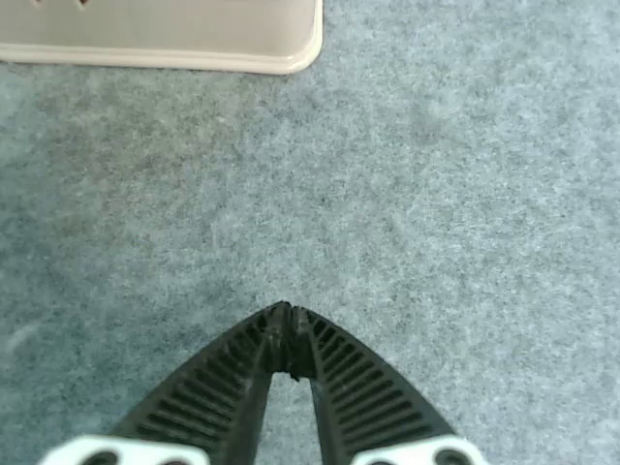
Give the depth of point (314,423) relative to the camera. Report lengths in metres.

Approx. 0.142 m

What is the true 3D distance from the grey desk @ (436,194) to point (51,306), in metres?

Approx. 0.143 m

For this image, determine the depth of the grey desk @ (436,194). Report lengths in metres.

Approx. 0.171 m

Which is closest to the camera between point (26,165) and point (491,63)?

Point (26,165)

Depth reading at point (353,161), in metres?

Approx. 0.173 m

What distance separates point (180,127) from the camera, in metres?

Approx. 0.173 m

